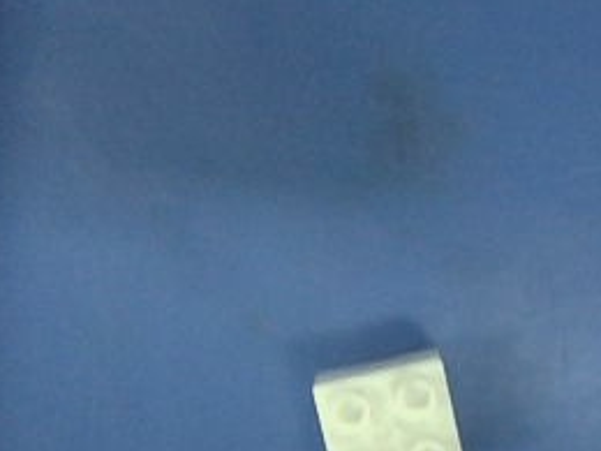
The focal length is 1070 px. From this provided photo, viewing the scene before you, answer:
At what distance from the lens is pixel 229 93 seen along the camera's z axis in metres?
0.27

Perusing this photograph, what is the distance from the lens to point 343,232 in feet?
0.89

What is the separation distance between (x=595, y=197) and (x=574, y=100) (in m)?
0.03

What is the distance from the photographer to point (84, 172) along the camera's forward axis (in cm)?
27.6

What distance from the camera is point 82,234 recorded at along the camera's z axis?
27.7cm

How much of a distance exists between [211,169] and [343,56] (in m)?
0.04

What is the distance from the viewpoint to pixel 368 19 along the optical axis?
0.880 ft

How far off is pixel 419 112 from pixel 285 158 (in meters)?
0.04

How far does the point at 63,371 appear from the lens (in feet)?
0.92

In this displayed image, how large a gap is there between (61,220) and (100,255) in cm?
1.3

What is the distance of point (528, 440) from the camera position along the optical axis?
27.0 cm

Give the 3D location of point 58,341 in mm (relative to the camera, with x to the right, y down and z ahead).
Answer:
(-61, 30, 279)

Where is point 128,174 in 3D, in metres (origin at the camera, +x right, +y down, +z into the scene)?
(-0.043, -0.012, 0.275)

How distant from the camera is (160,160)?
10.81 inches

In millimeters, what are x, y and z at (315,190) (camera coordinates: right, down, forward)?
(4, -9, 271)

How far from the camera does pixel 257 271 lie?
27.4 cm
